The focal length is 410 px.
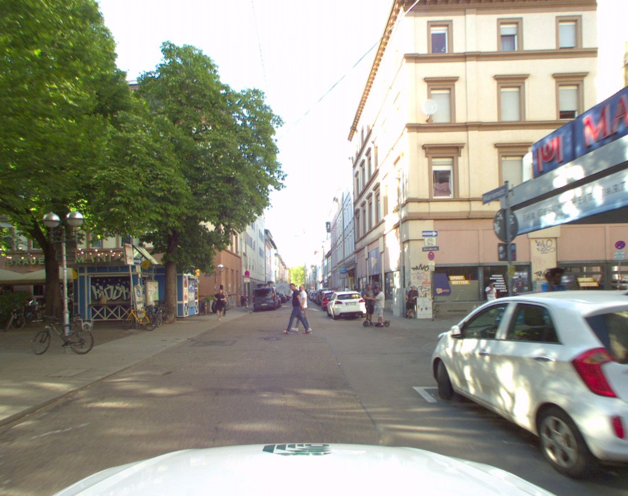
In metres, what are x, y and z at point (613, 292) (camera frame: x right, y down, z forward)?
(2.64, 0.41, 3.73)

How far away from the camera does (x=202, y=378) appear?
6.79 m

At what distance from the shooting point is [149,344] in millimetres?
11998

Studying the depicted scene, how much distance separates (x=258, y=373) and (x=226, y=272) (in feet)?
93.4

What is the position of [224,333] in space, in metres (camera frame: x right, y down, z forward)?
(-3.43, 3.20, 14.94)

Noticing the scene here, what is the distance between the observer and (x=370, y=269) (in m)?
31.6

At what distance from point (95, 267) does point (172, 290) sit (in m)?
4.12

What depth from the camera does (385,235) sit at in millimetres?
26597

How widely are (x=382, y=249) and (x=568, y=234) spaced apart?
1013 centimetres

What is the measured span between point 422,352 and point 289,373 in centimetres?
399

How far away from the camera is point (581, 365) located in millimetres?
3315

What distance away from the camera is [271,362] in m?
8.30

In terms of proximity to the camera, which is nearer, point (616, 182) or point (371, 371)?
point (616, 182)

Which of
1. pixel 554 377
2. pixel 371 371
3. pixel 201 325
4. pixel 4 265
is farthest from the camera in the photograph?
pixel 4 265

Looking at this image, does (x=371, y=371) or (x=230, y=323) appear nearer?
(x=371, y=371)

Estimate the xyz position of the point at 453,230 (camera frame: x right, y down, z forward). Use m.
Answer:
(6.96, -0.78, 21.13)

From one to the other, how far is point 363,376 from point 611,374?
14.2 ft

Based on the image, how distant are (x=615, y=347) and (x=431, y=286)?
1805 centimetres

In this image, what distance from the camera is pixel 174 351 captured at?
10378mm

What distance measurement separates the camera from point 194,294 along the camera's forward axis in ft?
80.6

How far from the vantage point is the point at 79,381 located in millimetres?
6898

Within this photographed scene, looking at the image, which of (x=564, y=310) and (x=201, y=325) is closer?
(x=564, y=310)

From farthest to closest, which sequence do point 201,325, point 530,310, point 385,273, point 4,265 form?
point 4,265 > point 385,273 > point 201,325 > point 530,310
